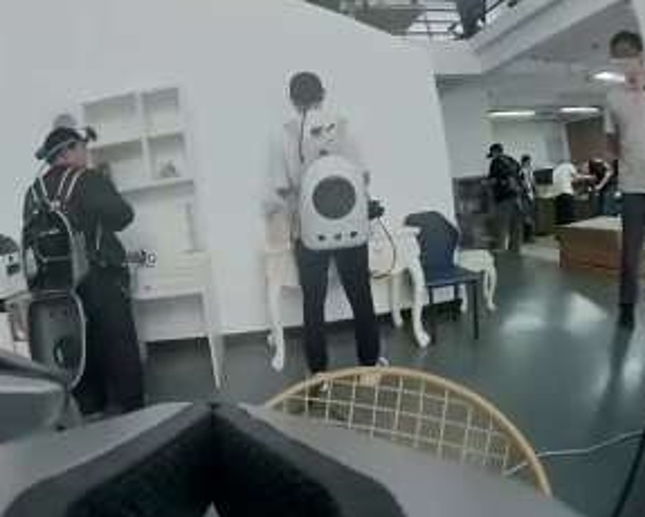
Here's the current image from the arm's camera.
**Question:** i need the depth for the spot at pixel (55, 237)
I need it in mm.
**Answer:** The depth is 1206 millimeters.

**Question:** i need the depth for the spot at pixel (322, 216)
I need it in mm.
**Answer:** The depth is 1468 millimeters.

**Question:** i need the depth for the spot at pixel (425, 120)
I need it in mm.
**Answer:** The depth is 2438 millimeters.

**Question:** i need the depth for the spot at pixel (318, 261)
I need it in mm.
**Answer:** The depth is 1753 millimeters.

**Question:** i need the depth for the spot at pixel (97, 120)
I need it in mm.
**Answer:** The depth is 1858 millimeters.

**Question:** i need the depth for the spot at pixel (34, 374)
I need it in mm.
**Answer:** The depth is 135 millimeters.

